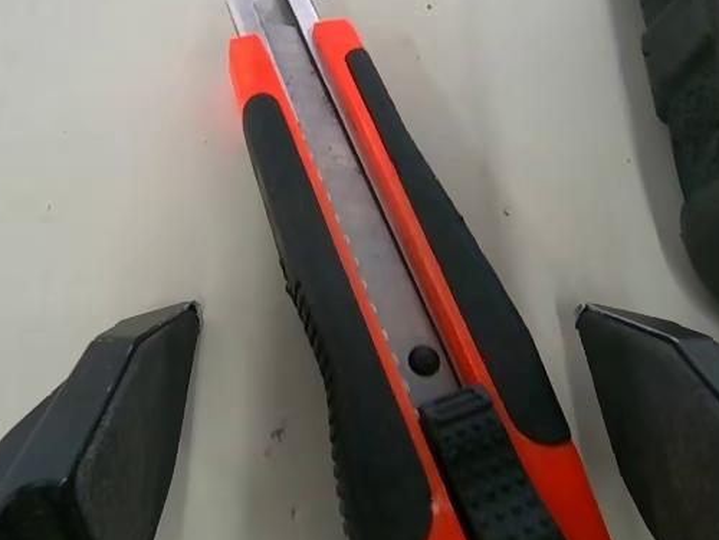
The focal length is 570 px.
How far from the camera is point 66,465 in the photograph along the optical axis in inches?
2.25

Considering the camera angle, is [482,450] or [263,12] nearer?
[482,450]

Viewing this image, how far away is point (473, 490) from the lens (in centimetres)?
7.1

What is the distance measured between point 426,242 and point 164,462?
54 mm

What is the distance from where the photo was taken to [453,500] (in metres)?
0.072

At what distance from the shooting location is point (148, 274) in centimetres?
10.3

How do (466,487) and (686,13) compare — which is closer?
(466,487)

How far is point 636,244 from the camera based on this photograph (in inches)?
4.43

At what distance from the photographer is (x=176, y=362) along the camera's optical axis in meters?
0.088

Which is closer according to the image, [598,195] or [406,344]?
[406,344]

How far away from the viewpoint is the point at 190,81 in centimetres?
12.3

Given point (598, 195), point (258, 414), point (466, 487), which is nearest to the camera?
point (466, 487)

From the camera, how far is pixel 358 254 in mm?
93

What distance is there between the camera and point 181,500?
88 mm

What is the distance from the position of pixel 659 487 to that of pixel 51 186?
11.6 centimetres

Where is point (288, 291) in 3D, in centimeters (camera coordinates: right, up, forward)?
(-1.3, -0.4, 10.1)

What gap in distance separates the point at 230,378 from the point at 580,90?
9.7cm

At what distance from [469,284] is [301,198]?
0.101 ft

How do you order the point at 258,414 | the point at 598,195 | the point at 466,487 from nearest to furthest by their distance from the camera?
1. the point at 466,487
2. the point at 258,414
3. the point at 598,195

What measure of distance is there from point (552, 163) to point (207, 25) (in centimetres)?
8.3

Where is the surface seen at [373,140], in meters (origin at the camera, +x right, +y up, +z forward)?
(0.002, 0.022, 0.100)

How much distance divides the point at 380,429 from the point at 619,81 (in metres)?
0.102

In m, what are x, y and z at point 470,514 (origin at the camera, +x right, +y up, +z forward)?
(0.014, -0.030, 0.070)
